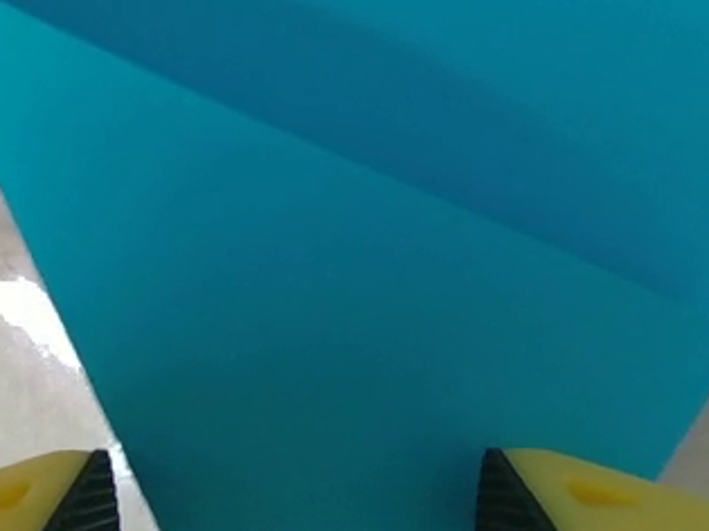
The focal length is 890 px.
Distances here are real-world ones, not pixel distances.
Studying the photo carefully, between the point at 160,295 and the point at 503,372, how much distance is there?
0.039 m

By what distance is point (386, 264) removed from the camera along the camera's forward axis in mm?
100

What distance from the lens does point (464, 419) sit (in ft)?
0.339

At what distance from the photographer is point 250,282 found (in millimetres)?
100

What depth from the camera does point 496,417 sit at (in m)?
0.103

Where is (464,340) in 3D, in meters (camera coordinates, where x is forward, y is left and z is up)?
(0.101, -0.012, -0.008)

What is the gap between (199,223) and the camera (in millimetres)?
99

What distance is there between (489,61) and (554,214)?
1.9cm

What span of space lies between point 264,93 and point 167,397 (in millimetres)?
37

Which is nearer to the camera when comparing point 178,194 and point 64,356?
point 178,194

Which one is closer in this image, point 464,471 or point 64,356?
point 464,471

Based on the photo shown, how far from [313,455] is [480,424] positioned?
19 mm

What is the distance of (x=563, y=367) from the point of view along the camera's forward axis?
0.335ft

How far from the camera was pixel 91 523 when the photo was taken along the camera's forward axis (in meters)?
0.086

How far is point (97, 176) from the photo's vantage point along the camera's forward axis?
0.323 feet

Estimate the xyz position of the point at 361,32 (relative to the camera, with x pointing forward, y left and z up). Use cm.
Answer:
(9.8, -0.1, 2.6)

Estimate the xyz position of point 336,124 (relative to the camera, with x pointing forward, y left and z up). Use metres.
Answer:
(0.099, 0.002, 0.016)

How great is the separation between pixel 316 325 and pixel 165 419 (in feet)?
0.070

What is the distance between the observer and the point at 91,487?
0.280 ft

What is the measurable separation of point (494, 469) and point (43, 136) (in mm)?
60

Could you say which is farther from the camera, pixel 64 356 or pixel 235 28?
pixel 64 356
